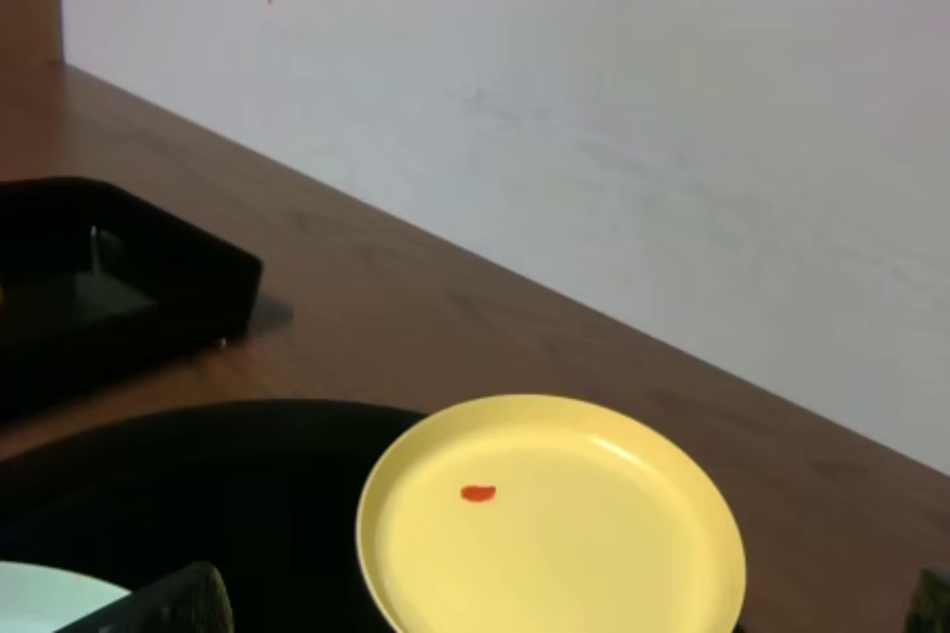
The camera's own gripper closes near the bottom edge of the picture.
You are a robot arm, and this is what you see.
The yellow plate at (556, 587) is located 0.23 meters from the end effector's fingertips.
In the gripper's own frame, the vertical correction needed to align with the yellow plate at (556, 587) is 0.15 meters down.
